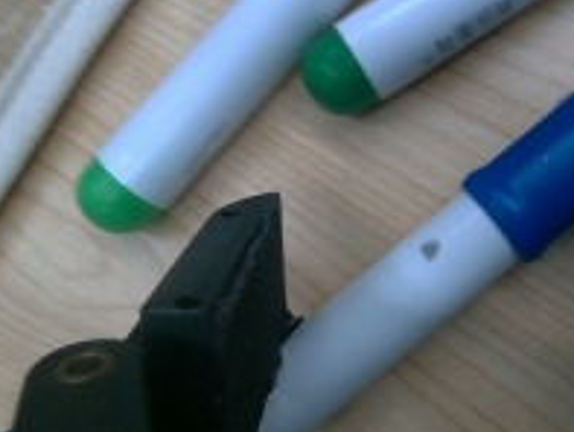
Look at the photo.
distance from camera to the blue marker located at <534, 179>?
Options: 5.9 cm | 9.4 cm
9.4 cm
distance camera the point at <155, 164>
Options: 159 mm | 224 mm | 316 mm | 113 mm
113 mm
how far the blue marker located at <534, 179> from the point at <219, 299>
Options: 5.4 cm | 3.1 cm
5.4 cm
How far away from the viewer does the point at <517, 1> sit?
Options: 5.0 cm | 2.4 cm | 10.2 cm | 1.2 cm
10.2 cm
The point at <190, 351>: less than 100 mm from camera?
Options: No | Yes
Yes
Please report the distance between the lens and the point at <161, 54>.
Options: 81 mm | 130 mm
130 mm
